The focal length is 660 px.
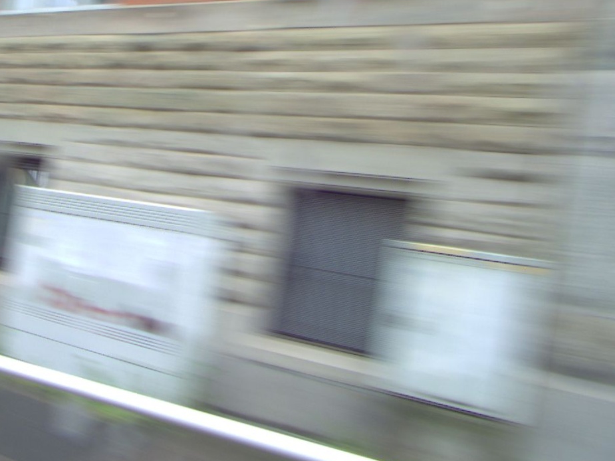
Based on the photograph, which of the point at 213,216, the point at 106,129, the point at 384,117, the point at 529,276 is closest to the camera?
the point at 529,276

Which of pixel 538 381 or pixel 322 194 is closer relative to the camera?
pixel 538 381

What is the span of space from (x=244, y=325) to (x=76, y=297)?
56.2 inches

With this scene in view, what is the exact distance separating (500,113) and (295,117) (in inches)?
58.8

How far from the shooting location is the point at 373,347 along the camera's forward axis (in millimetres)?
5283

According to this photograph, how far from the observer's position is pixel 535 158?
4765 millimetres

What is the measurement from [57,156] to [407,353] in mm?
3895

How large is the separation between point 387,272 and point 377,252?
0.18 m

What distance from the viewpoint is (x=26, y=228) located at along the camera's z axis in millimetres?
5557

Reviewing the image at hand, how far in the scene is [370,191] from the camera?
5199 millimetres

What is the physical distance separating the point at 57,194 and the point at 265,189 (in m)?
2.22

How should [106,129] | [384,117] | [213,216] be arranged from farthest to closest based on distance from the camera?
[106,129] → [213,216] → [384,117]

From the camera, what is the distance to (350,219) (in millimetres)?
5425

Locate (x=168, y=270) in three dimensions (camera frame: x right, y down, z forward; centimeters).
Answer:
(-108, 30, 502)

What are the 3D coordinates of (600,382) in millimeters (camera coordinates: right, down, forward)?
(1744, 900, 4404)

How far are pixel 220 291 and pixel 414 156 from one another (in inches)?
71.9

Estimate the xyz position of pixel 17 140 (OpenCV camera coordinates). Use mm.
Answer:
(-3008, -918, 6463)

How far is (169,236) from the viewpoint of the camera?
508 cm

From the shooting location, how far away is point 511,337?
170 inches

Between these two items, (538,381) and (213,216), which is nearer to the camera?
(538,381)

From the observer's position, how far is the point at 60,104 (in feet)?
20.7

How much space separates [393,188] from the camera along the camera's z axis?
16.8 feet

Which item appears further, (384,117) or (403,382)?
(384,117)
